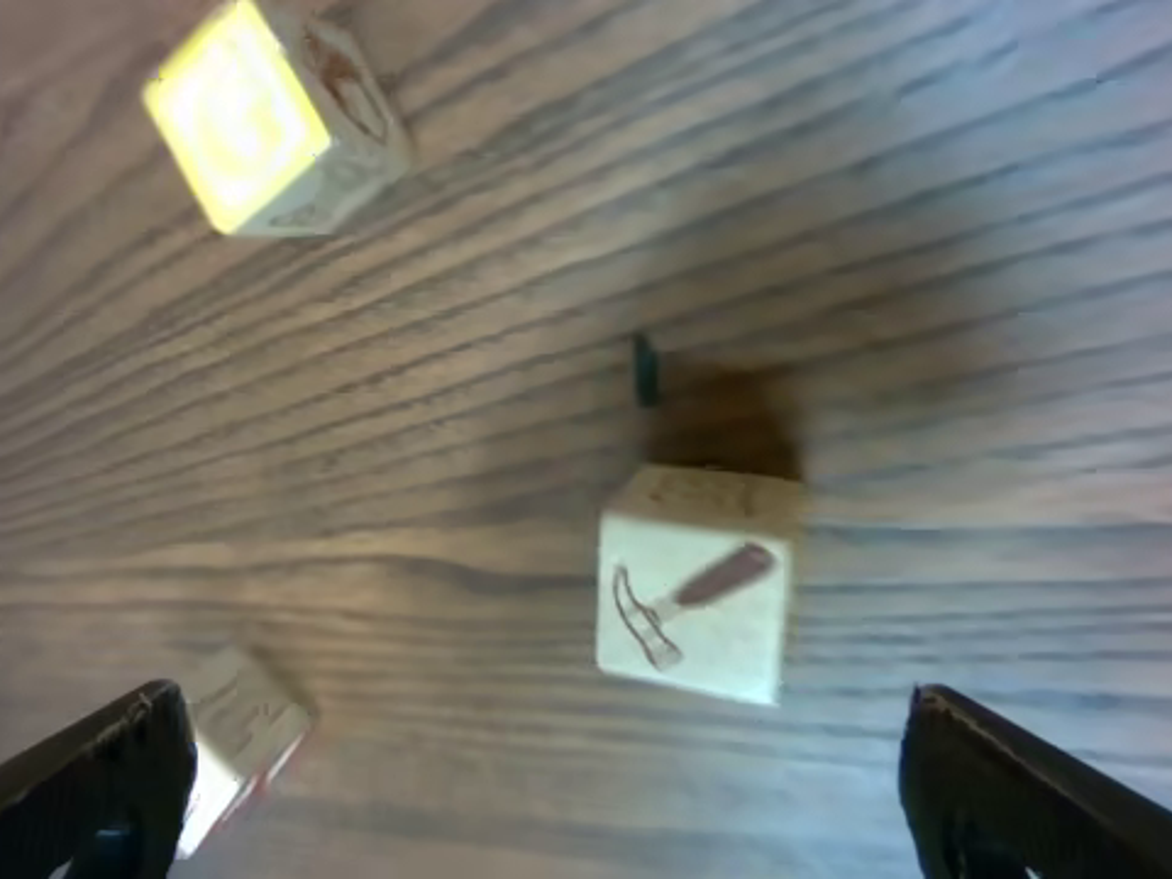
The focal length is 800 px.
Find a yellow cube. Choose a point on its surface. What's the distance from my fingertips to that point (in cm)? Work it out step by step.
Where the fingertips would meet: at (540, 727), depth ≈ 9.5 cm
Yellow cube: at (267, 111), depth ≈ 13.7 cm
Forward = object depth - fingertip depth = 13.7 - 9.5 = 4.2 cm
Right of the fingertips ≈ -4.7 cm
Down from the fingertips ≈ -9.1 cm
Straight-line distance = √(forward² + right² + down²) = √(4.2² + (-4.7)² + (-9.1)²) = 11.1 cm
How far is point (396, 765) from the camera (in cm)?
19.7
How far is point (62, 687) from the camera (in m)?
0.241
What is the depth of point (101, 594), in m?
0.225
